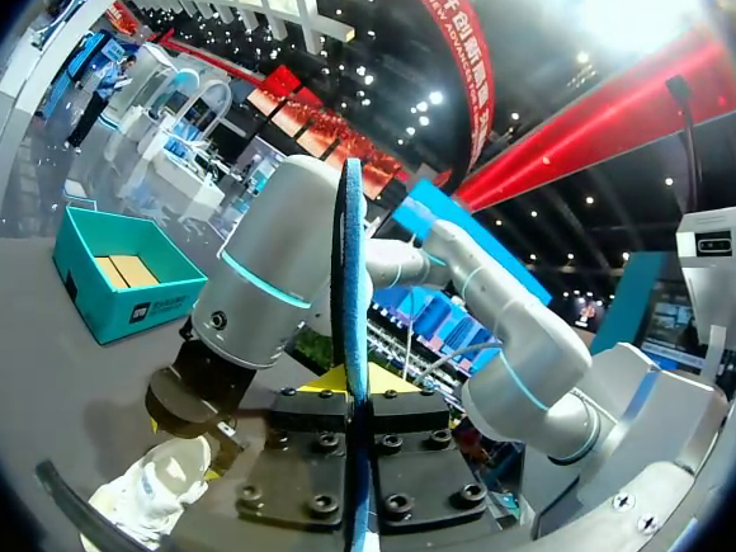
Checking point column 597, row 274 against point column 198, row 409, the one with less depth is point column 198, row 409.
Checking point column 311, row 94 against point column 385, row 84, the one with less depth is point column 385, row 84.
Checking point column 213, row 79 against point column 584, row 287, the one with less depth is point column 213, row 79.
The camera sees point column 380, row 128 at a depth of 5.70 m.
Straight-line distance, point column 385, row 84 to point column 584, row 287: 6.70 m.
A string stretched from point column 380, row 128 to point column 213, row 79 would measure 4.06 m.
